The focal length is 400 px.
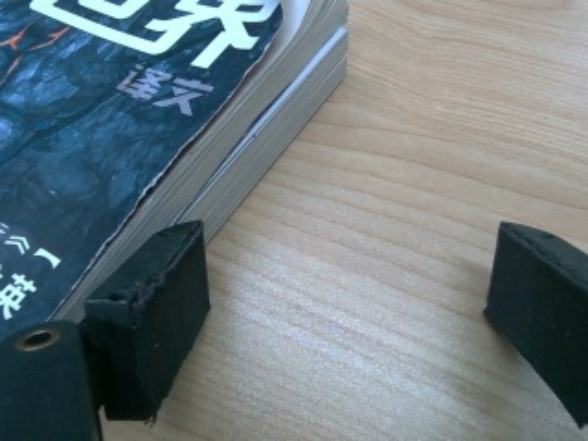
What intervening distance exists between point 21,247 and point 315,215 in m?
0.070

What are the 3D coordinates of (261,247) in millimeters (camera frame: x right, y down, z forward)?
(-9, 7, 113)

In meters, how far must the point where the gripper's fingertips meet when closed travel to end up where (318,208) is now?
0.014

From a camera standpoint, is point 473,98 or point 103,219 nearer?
point 103,219

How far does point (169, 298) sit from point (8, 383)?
24 millimetres

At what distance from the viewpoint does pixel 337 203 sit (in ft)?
0.390

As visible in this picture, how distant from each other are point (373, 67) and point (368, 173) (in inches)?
1.91

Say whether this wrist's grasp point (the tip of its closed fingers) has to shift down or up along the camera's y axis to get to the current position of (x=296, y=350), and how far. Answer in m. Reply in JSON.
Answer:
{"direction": "down", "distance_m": 0.026}

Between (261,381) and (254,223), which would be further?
(254,223)

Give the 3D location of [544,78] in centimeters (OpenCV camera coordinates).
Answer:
(9.1, -5.2, 14.0)

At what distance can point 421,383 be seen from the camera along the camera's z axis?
9.3cm

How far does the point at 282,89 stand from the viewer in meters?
0.112

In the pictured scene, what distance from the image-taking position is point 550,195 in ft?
0.380

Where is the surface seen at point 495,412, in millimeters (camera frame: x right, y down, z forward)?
(46, 44, 89)

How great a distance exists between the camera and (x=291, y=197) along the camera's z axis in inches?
4.74

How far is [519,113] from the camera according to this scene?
132 millimetres

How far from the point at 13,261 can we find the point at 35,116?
42 mm

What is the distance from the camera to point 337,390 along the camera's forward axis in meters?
0.093

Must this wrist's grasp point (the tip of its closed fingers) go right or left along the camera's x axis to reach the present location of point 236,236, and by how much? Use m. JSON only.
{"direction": "left", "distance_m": 0.031}

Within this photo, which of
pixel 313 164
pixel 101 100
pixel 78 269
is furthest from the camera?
pixel 313 164

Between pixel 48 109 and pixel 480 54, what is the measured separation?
14.4cm

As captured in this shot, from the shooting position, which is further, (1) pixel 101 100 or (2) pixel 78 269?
(1) pixel 101 100

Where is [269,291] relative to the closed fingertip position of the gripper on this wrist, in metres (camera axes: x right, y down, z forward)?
(-0.021, 0.012, -0.005)

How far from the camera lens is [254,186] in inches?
4.80

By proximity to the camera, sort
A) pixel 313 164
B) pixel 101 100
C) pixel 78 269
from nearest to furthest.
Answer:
pixel 78 269
pixel 101 100
pixel 313 164

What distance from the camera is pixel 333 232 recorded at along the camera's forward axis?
0.374ft
